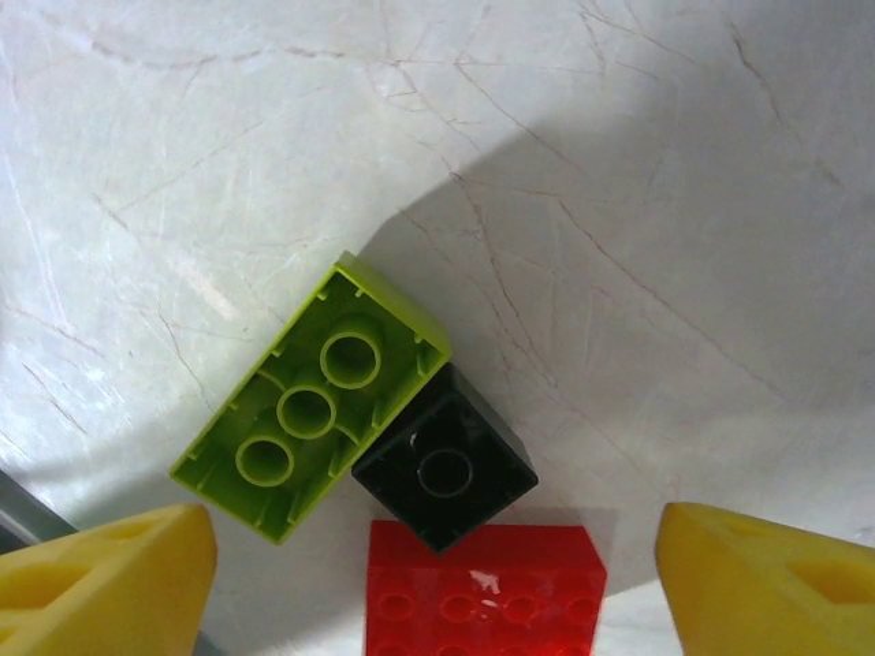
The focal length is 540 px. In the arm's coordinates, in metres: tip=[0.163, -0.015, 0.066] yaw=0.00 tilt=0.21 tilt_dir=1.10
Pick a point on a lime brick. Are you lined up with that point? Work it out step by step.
Lime brick: at (312, 402)
Spot straight below the gripper: (419, 447)
Error right in the image: about -0.025 m
Error up in the image: about 0.009 m
Image right, in the arm's axes = (cos(yaw), sin(yaw)) = (cos(0.00), sin(0.00)) = (1.000, 0.000)
Image up, in the arm's axes = (-sin(yaw), cos(yaw)) = (0.000, 1.000)
Move = error right * image right + error up * image up = -0.025 * (1.000, 0.000) + 0.009 * (0.000, 1.000) = (-0.025, 0.009) m
Target = tip + move = (0.163, -0.015) + (-0.025, 0.009) = (0.138, -0.006) m
Distance to move = sqrt((-0.025)^2 + 0.009^2) = 0.027 m
Lined up (within 0.02 m)? 0.027 >= 0.02, so no
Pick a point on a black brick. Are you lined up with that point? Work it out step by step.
Black brick: at (445, 472)
Spot straight below the gripper: (419, 447)
Error right in the image: about 0.006 m
Error up in the image: about -0.007 m
Image right, in the arm's axes = (cos(yaw), sin(yaw)) = (cos(0.00), sin(0.00)) = (1.000, 0.000)
Image up, in the arm's axes = (-sin(yaw), cos(yaw)) = (0.000, 1.000)
Move = error right * image right + error up * image up = 0.006 * (1.000, 0.000) + (-0.007) * (0.000, 1.000) = (0.006, -0.007) m
Target = tip + move = (0.163, -0.015) + (0.006, -0.007) = (0.169, -0.022) m
Distance to move = sqrt(0.006^2 + (-0.007)^2) = 0.009 m
Lined up (within 0.02 m)? 0.009 < 0.02, so yes
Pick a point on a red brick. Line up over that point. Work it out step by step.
Red brick: at (486, 602)
Spot straight below the gripper: (419, 447)
Error right in the image: about 0.017 m
Error up in the image: about -0.046 m
Image right, in the arm's axes = (cos(yaw), sin(yaw)) = (cos(0.00), sin(0.00)) = (1.000, 0.000)
Image up, in the arm's axes = (-sin(yaw), cos(yaw)) = (0.000, 1.000)
Move = error right * image right + error up * image up = 0.017 * (1.000, 0.000) + (-0.046) * (0.000, 1.000) = (0.017, -0.046) m
Target = tip + move = (0.163, -0.015) + (0.017, -0.046) = (0.180, -0.061) m
Distance to move = sqrt(0.017^2 + (-0.046)^2) = 0.049 m
Lined up already (within 0.02 m)? 0.049 >= 0.02, so no
